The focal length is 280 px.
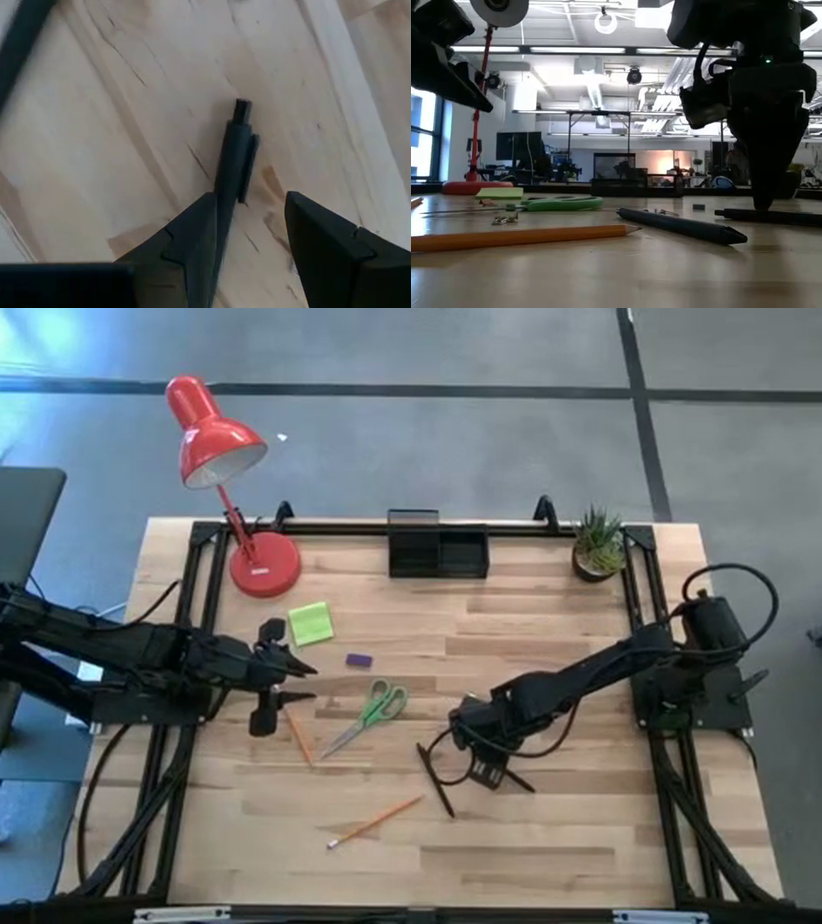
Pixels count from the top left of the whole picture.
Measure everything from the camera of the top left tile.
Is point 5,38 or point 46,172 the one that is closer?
point 5,38

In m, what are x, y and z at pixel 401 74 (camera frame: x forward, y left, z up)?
(0.096, -0.070, 0.029)

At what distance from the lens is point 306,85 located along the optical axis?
10.4 centimetres

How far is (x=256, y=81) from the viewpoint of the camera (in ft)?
0.353

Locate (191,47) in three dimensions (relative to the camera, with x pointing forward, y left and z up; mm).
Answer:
(109, 5, 41)

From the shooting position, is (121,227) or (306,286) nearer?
(306,286)

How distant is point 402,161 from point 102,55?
125 mm

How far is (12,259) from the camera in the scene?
160mm

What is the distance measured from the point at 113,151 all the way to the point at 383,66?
11.3 cm

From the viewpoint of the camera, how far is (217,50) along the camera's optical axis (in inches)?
4.24

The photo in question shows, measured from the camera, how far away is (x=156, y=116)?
120mm

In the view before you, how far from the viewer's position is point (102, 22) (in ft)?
0.375

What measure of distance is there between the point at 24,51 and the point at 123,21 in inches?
1.70

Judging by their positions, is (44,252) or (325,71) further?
(44,252)

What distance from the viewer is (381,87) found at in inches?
3.87

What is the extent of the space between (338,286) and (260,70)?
3.01 inches

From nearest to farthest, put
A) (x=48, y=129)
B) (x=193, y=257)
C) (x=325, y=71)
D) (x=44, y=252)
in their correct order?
(x=193, y=257) < (x=325, y=71) < (x=48, y=129) < (x=44, y=252)

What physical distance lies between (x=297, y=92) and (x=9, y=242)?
0.535 ft

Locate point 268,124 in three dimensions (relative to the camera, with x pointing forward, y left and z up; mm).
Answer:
(111, -25, 12)

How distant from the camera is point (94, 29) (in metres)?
0.116

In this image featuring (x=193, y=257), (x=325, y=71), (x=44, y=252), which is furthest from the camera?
(x=44, y=252)

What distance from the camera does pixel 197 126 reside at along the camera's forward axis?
117 millimetres
